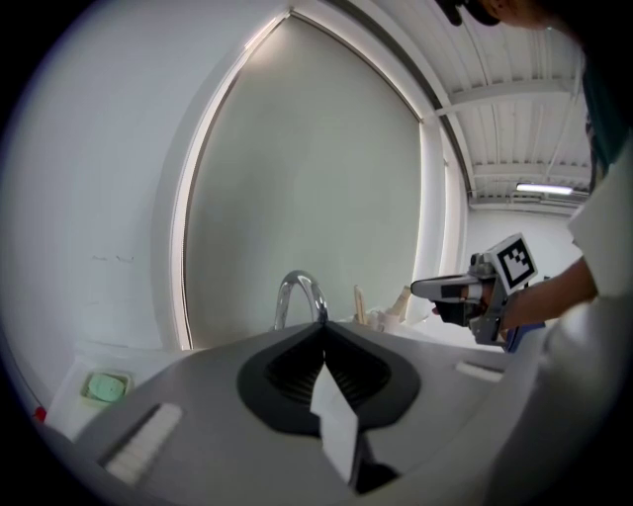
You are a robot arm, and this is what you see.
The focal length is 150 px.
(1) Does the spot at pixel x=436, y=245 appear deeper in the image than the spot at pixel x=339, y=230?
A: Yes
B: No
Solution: A: Yes
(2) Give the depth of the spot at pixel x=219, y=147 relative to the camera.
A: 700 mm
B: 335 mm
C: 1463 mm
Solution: B: 335 mm
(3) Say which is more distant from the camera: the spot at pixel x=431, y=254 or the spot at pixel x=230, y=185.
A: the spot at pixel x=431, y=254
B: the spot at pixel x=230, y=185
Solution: A: the spot at pixel x=431, y=254
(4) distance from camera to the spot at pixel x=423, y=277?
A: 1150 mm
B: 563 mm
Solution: A: 1150 mm
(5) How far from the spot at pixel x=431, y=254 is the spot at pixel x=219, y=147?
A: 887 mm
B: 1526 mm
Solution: B: 1526 mm
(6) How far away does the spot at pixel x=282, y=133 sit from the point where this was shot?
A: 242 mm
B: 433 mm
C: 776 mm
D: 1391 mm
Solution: B: 433 mm
